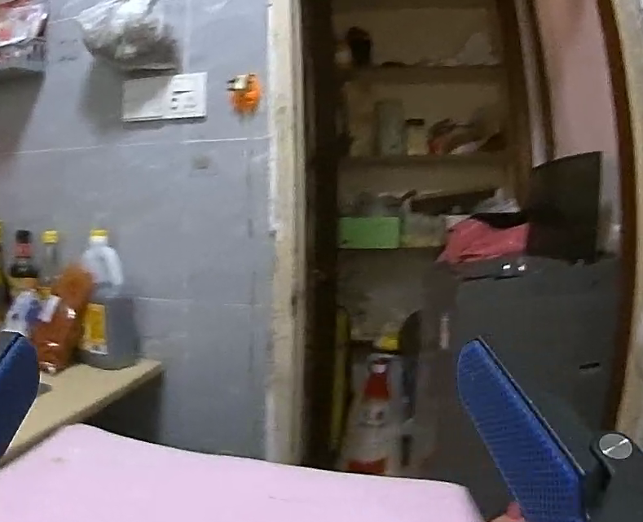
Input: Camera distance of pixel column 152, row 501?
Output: ~43.3 cm
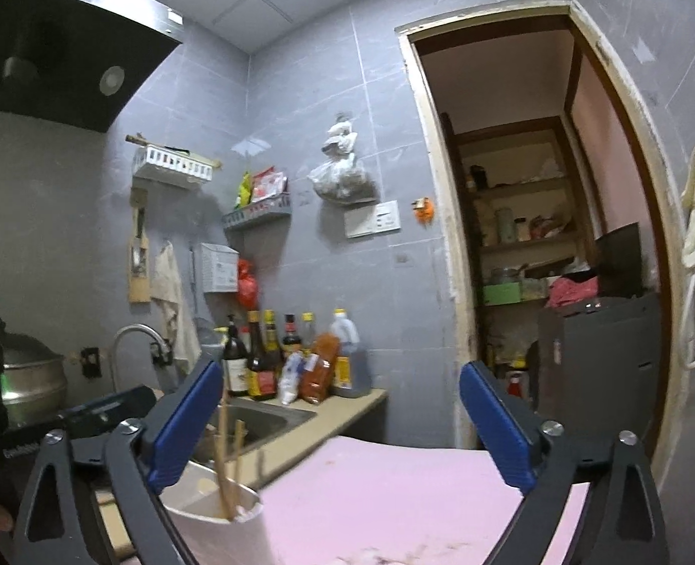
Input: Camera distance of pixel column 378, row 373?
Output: ~88.9 cm
